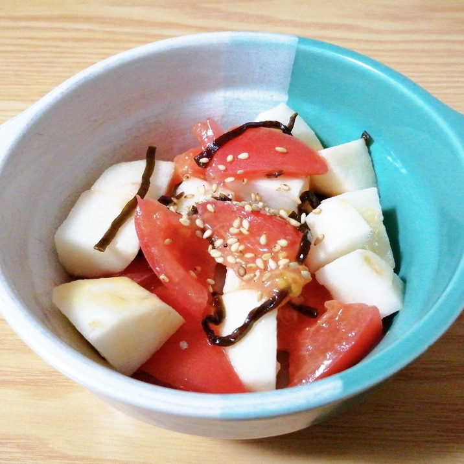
A gripper closing on the white yam cube at x=117, y=318 needs an opening of about 0.8 inches.
The breadth of the vegetable salad in bowl is about 3.7 inches.
